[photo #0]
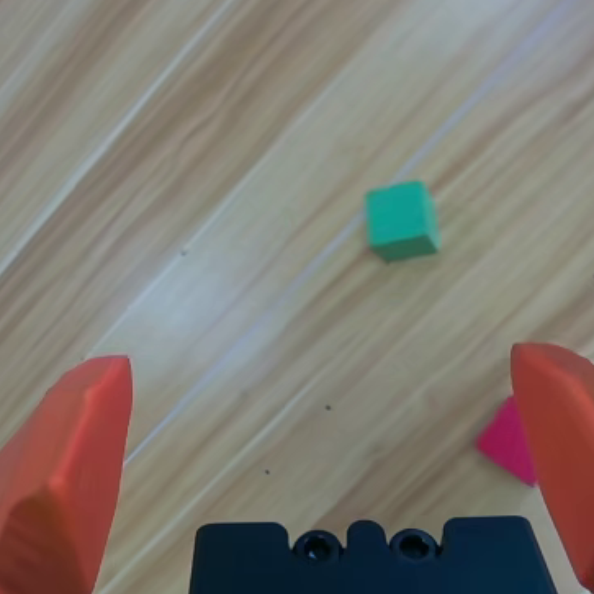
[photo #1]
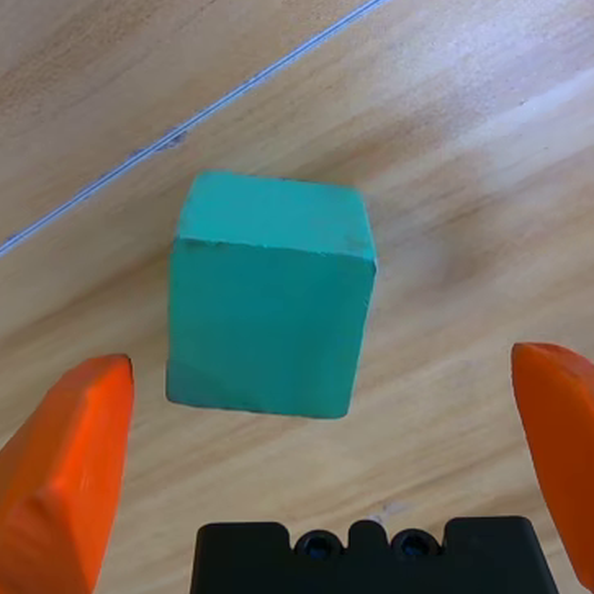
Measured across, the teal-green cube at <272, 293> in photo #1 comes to 4.0cm.
